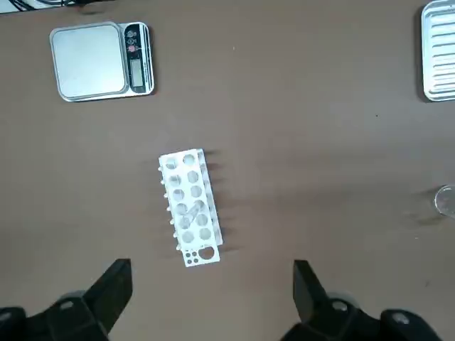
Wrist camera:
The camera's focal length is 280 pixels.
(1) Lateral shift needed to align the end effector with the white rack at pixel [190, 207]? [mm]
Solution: Roughly 72 mm to the left.
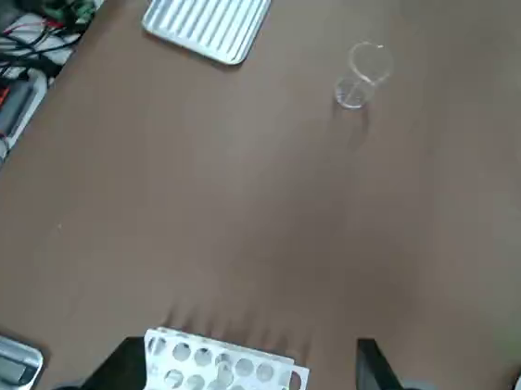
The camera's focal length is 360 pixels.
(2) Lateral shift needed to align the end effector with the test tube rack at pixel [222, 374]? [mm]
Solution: Roughly 63 mm to the left.
